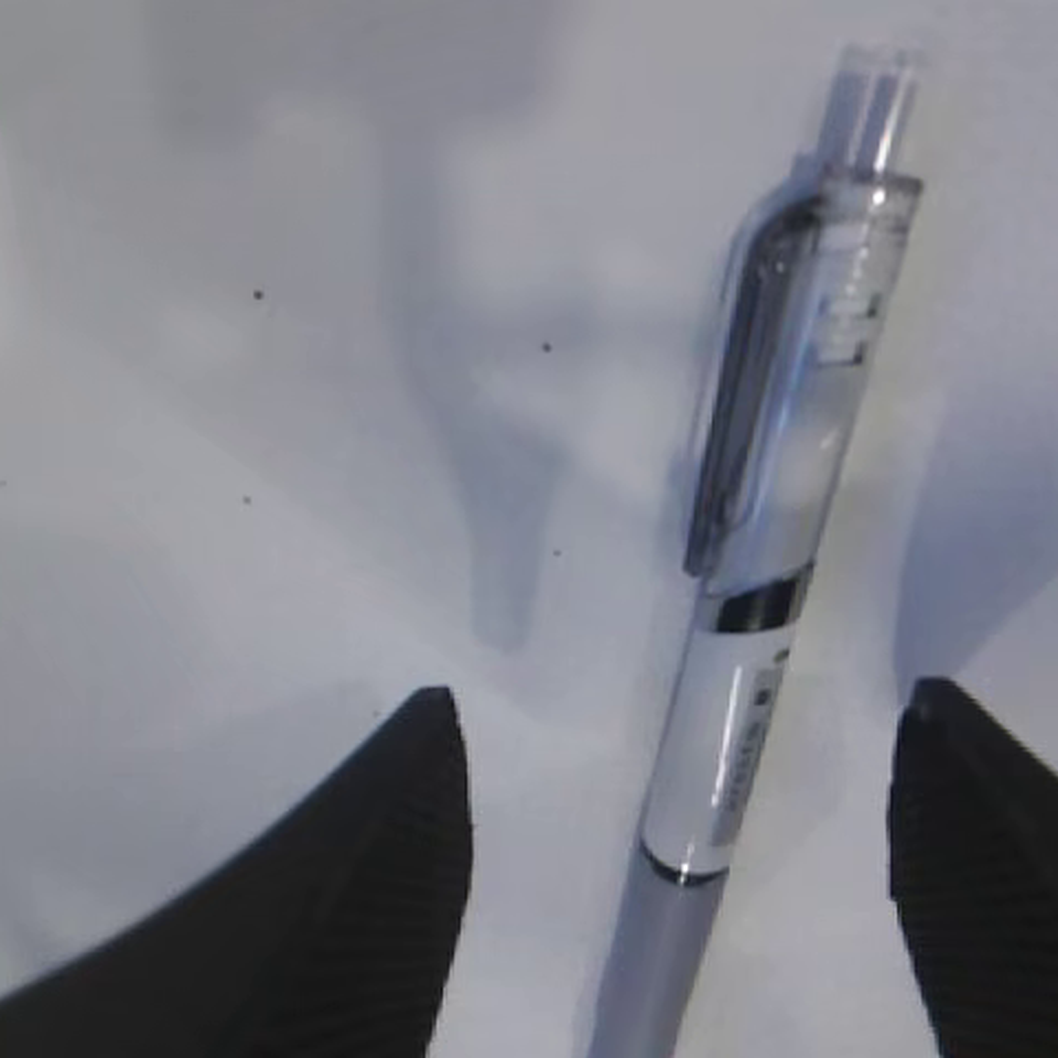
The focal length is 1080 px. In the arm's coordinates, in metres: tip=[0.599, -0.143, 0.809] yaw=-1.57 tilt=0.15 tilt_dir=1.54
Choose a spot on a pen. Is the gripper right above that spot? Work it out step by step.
Pen: at (816, 258)
Going straight down, the gripper lands at: (677, 681)
Gap right in the picture ≈ 0.013 m
Gap up in the picture ≈ 0.049 m
Picture right, in the arm's axes = (cos(yaw), sin(yaw)) = (cos(-1.57), sin(-1.57)) = (0.001, -1.000)
Picture up, in the arm's axes = (-sin(yaw), cos(yaw)) = (1.000, 0.001)
Move = gap right × picture right + gap up × picture up = 0.013 × (0.001, -1.000) + 0.049 × (1.000, 0.001) = (0.049, -0.013) m
Goal = tip + move = (0.599, -0.143) + (0.049, -0.013) = (0.648, -0.156) m
Distance to move = √(0.049² + (-0.013)²) = 0.051 m
Lined up (within 0.02 m)? 0.051 ≥ 0.02, so no
